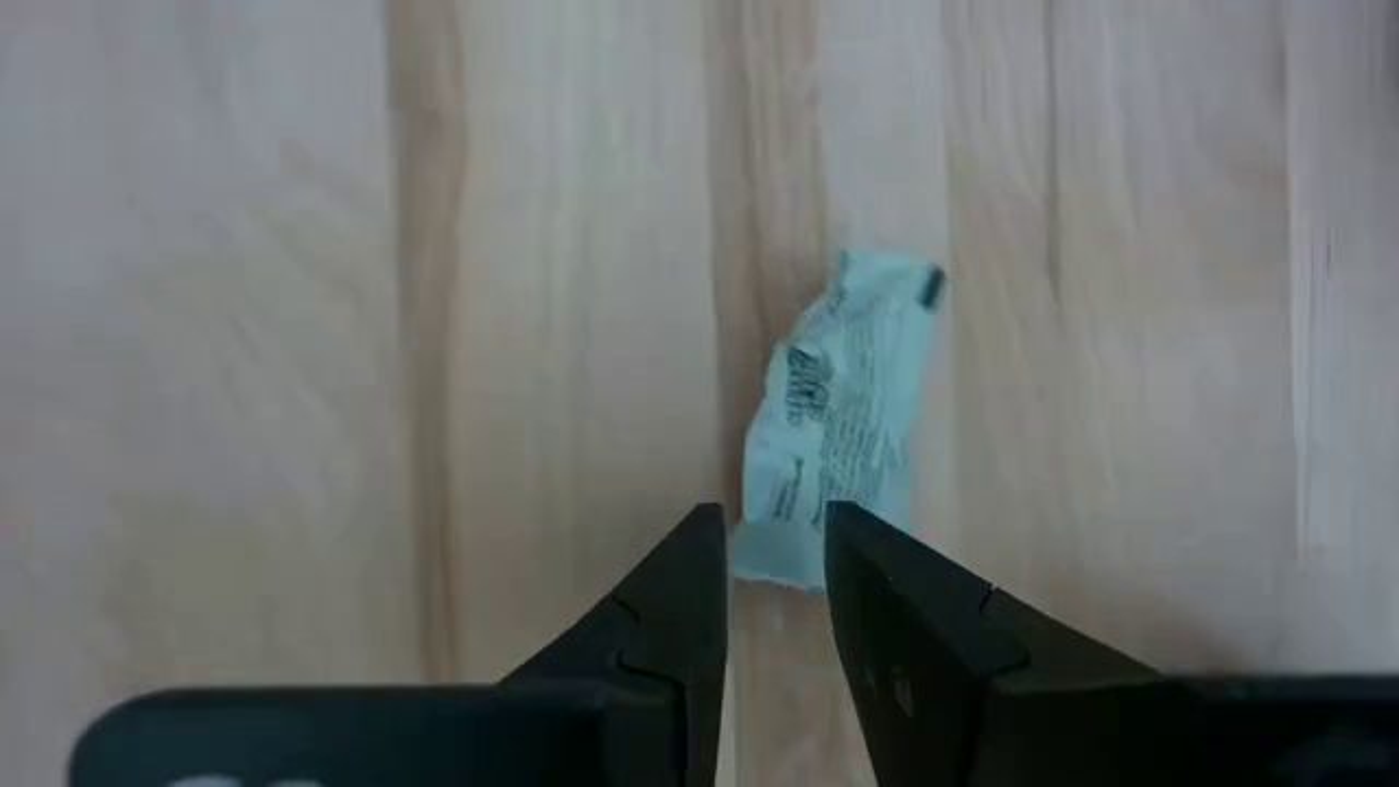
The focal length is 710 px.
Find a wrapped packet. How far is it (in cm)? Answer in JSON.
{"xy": [842, 416], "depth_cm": 11.4}
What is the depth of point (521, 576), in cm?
10.4
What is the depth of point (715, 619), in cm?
8.0
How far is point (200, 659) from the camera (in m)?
0.091
